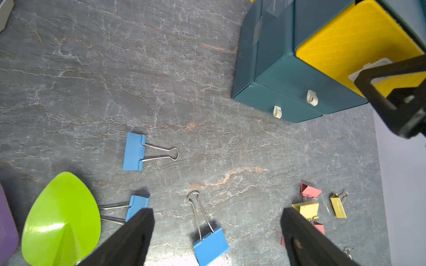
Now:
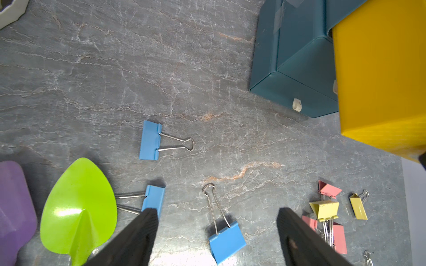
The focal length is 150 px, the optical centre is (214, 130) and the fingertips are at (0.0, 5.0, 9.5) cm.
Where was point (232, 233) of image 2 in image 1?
[215, 238]
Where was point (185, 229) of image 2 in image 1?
[170, 236]
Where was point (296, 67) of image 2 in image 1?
[273, 79]
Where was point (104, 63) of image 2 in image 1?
[87, 76]
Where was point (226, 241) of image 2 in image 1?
[210, 246]
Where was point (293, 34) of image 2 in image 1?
[268, 49]
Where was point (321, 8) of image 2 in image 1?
[291, 27]
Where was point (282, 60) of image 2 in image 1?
[259, 72]
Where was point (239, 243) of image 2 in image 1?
[223, 247]
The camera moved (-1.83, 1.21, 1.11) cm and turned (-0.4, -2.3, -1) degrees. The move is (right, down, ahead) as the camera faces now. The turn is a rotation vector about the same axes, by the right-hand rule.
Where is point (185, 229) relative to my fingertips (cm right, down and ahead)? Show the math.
Match in image 1: (170, 236)
Lens distortion: small
Corrected for the turn = (170, 236) rotated by (0.4, 2.3, 1) degrees = (175, 233)
Shift in x = 175 - 185 = -10 px
Pixels from centre = 175 - 214 = -39 px
Depth = (focal length · move right - pixels from centre · move ahead) / shift = (150 · (-1.83) - (-39) · 1.11) / (-10) = (-274.5 - (-43.29)) / (-10) = -231.21 / (-10) = 23.1 cm
Right of the camera ≈ -4.5 cm
Down from the camera ≈ 14.3 cm
From the fingertips = (right, down, depth) - fingertips = (-4.5, 14.3, 23.1) - (0.0, 5.0, 9.5) = (-4.5, 9.3, 13.6) cm
Is that point where the fingertips would close? no
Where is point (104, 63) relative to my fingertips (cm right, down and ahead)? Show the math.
Match in image 1: (87, 76)
Lens distortion: small
Corrected for the turn = (87, 76) rotated by (0.4, 2.3, 1) degrees = (98, 74)
Shift in y = 74 - 63 = 11 px
Pixels from centre = 74 - 130 = -56 px
Depth = (focal length · move down - pixels from centre · move ahead) / shift = (150 · 1.21 - (-56) · 1.11) / 11 = (181.5 - (-62.16)) / 11 = 243.66 / 11 = 22.2 cm
Right of the camera ≈ -16.5 cm
Down from the camera ≈ -9.4 cm
From the fingertips = (right, down, depth) - fingertips = (-16.5, -9.4, 22.2) - (0.0, 5.0, 9.5) = (-16.5, -14.4, 12.7) cm
Is that point where the fingertips would close? no
